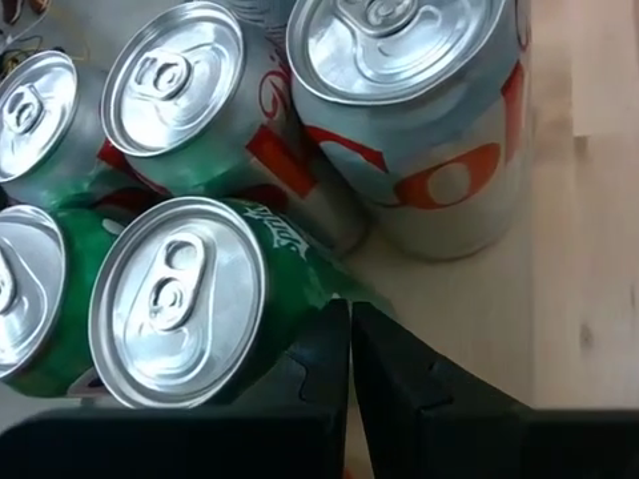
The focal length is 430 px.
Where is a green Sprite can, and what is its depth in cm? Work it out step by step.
Position in the image: (216, 280)
Endpoints: (101, 377), (289, 224)
Size in pixels = sqrt((289 - 101)**2 + (377 - 224)**2) = 242 px
Physical size ~ 6.4 cm
Depth = focal length * physical size / size in pixels = 430 * 6.4 / 242 = 11.4 cm
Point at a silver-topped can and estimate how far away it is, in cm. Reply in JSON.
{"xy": [47, 155], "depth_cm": 14.7}
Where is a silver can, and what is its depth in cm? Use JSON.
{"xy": [410, 65], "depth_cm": 9.8}
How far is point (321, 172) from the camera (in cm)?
15.2
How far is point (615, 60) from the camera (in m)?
0.335
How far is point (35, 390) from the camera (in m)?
0.131
